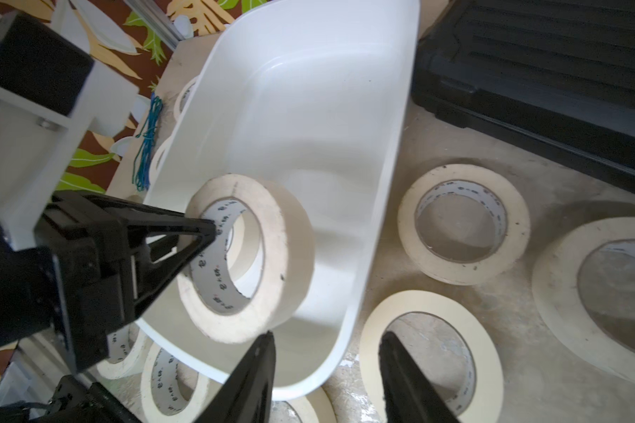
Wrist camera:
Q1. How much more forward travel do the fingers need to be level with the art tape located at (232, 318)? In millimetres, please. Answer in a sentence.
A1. Only counting the approach direction, the art tape located at (232, 318) is forward of the fingertip plane by 56 millimetres.

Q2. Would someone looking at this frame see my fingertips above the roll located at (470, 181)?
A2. No.

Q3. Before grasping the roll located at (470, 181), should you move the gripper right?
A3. Yes

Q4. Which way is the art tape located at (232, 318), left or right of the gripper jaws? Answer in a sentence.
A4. In this image, the art tape located at (232, 318) sits on the gripper's left.

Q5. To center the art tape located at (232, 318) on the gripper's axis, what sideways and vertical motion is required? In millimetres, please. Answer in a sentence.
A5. To line the gripper up with the art tape located at (232, 318) in its own frame, it should move 66 millimetres left and 51 millimetres down.

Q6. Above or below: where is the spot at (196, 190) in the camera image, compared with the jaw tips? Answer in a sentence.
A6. In the camera image, the spot at (196, 190) is above the jaw tips.

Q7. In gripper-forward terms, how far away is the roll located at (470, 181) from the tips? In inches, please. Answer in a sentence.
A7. The forward offset of the roll located at (470, 181) from the gripper's fingertips along the approach axis is 6.7 inches.

